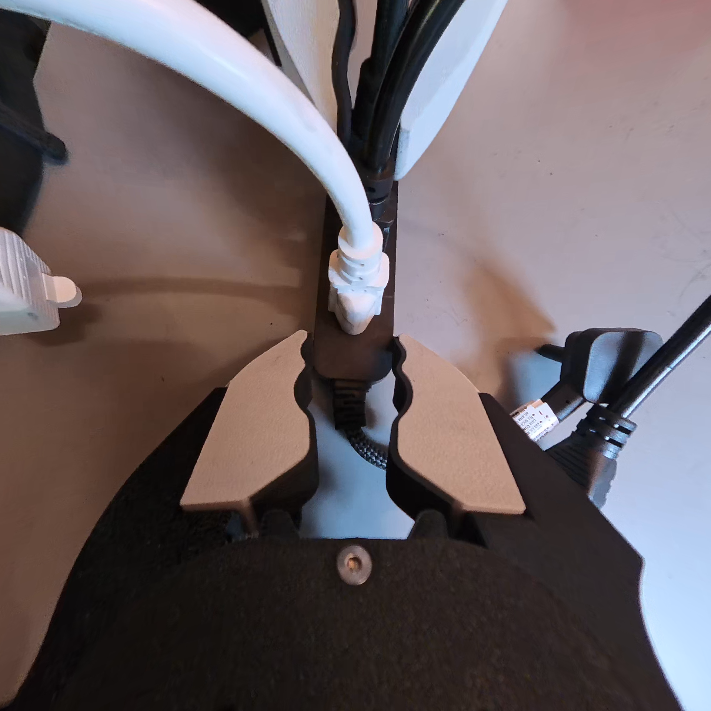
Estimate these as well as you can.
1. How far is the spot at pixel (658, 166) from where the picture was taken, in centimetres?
20
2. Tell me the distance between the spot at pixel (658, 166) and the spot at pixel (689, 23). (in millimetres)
143
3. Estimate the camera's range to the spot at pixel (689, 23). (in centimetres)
23
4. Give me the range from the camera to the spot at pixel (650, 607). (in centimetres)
15
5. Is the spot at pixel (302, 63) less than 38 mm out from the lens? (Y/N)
N
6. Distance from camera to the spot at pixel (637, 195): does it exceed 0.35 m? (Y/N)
N
